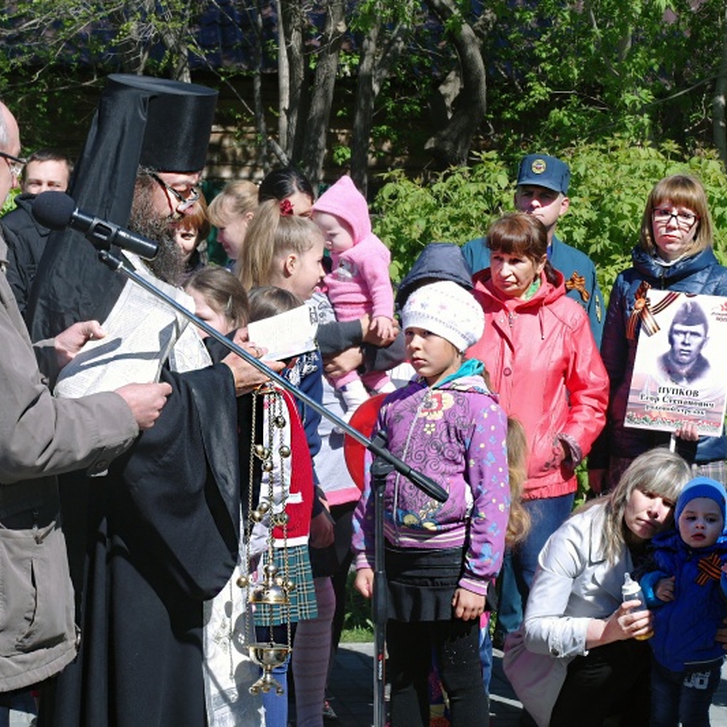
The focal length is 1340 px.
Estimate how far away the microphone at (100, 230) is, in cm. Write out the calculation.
Edge pixels: (37, 196), (152, 259)
Actual size across the view: about 30.6 cm
Apparent size = sqrt((152 - 37)^2 + (259 - 196)^2) = 131 px
Distance from the camera = focal length * actual size / apparent size = 1340 * 30.6 / 131 = 313.0 cm
